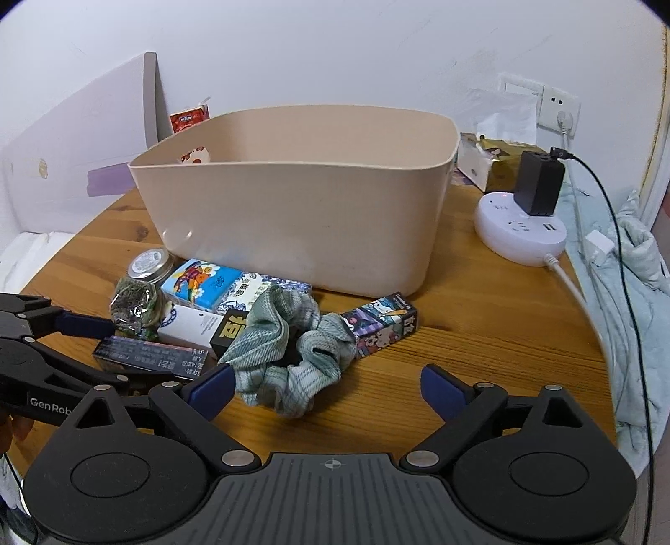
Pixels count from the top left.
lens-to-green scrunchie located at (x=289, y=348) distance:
18 centimeters
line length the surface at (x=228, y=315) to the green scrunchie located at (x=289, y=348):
6 centimeters
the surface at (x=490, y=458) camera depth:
5 centimeters
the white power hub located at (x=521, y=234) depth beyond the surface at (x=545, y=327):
5 centimeters
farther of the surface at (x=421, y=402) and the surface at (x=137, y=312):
The surface at (x=137, y=312)
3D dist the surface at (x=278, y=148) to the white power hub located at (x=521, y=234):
31 centimeters
